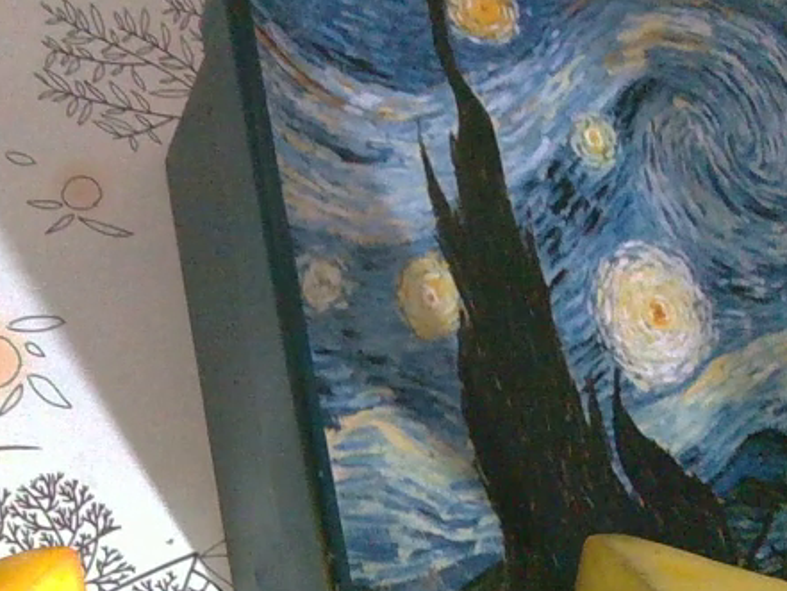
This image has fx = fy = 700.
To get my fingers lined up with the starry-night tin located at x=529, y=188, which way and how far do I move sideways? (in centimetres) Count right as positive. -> +3.1
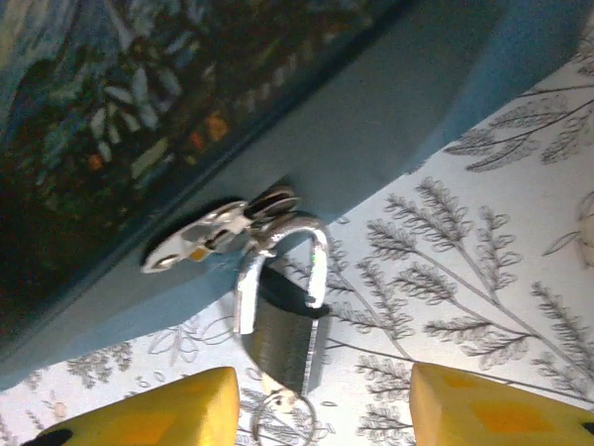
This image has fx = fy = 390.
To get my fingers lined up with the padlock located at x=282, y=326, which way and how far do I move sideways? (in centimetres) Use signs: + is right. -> -1.2
